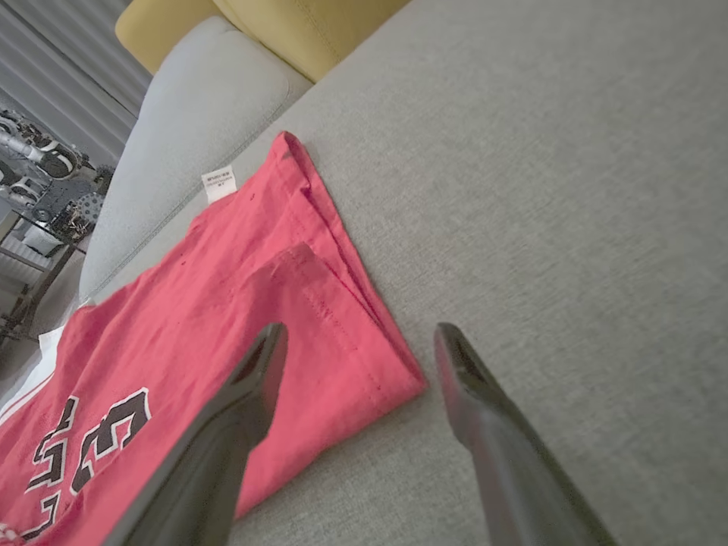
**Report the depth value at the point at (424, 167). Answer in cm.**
Its depth is about 20.1 cm.

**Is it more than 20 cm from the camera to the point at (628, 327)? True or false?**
False

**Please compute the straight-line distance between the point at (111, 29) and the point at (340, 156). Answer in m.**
Approximately 3.702 m.

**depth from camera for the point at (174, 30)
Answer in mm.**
Depth: 2328 mm.

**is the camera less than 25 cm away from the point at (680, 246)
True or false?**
True

